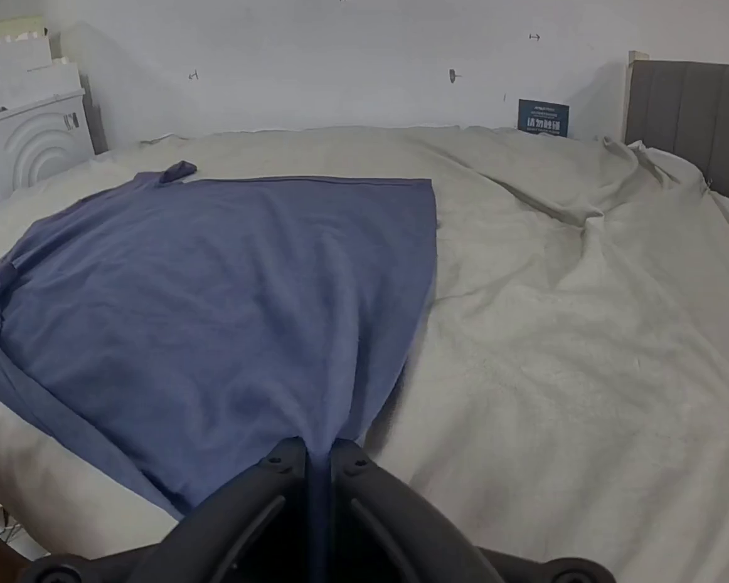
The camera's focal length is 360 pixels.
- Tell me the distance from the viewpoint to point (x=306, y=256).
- Approximately 303 mm
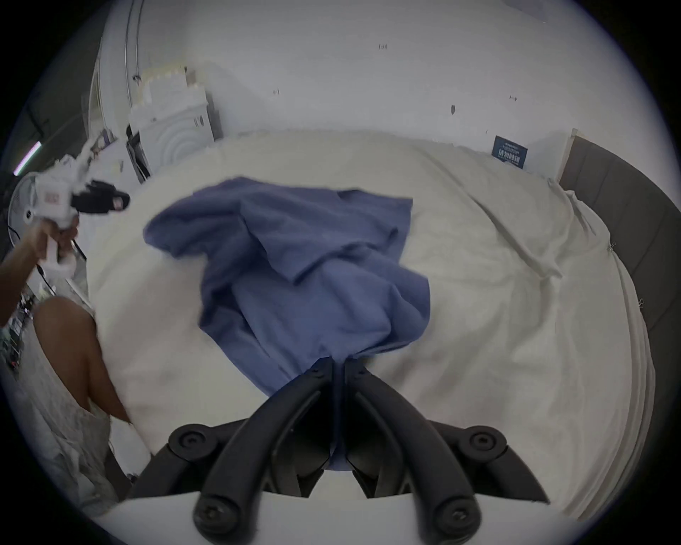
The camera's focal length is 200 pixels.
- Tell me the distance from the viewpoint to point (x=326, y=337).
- Approximately 153 mm
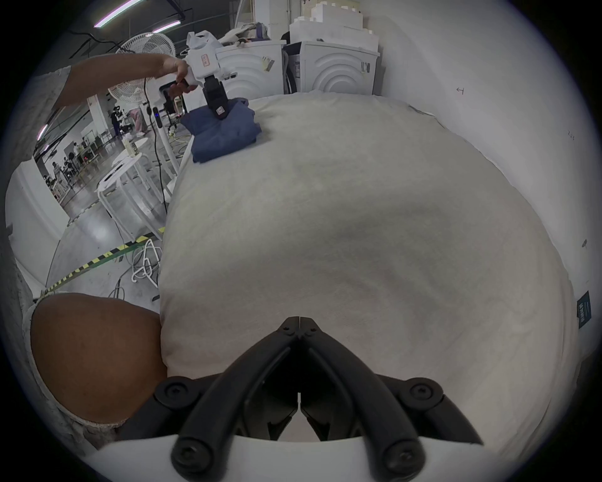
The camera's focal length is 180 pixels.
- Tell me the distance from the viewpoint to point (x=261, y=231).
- Approximately 200 mm
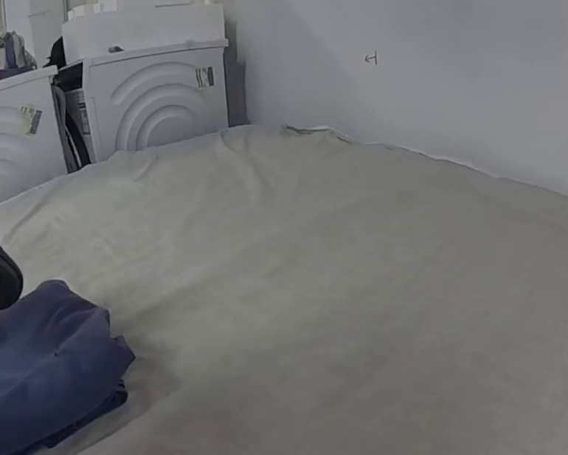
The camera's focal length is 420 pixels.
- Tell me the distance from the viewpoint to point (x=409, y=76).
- Approximately 1167 mm
